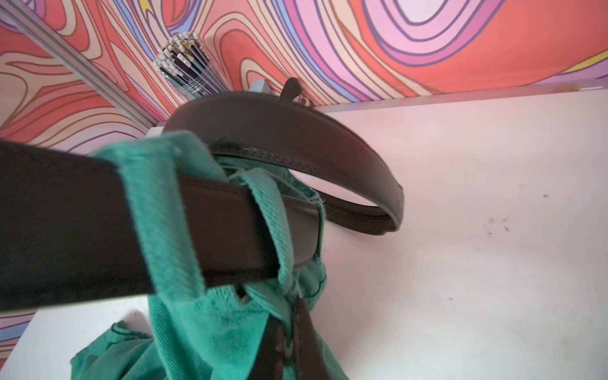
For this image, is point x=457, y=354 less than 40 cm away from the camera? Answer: yes
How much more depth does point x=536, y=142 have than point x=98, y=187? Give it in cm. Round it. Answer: 22
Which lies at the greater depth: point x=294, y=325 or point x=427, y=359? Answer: point x=427, y=359
